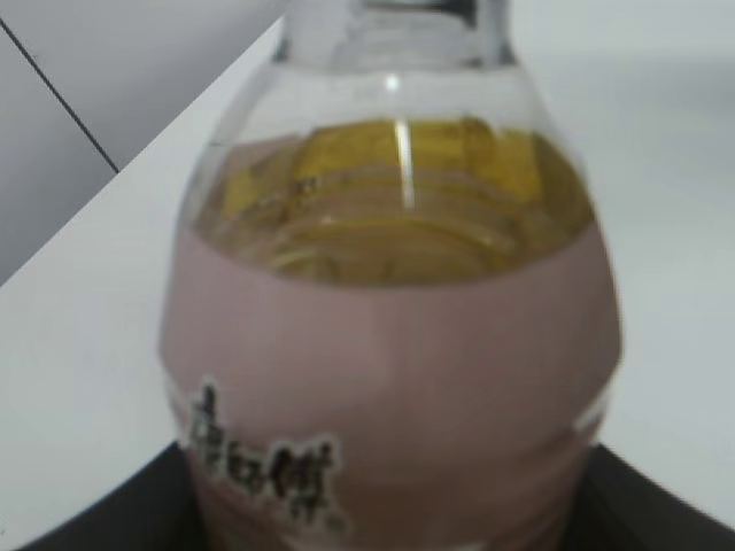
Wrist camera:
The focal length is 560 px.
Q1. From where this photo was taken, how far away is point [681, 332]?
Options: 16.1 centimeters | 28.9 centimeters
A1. 28.9 centimeters

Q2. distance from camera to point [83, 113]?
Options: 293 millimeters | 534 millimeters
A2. 534 millimeters

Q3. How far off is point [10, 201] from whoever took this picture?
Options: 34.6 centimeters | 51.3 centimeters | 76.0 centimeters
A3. 51.3 centimeters

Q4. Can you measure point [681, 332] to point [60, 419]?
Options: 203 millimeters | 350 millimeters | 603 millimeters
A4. 350 millimeters

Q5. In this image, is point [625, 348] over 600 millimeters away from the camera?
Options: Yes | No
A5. No

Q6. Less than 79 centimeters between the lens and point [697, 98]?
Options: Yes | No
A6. Yes

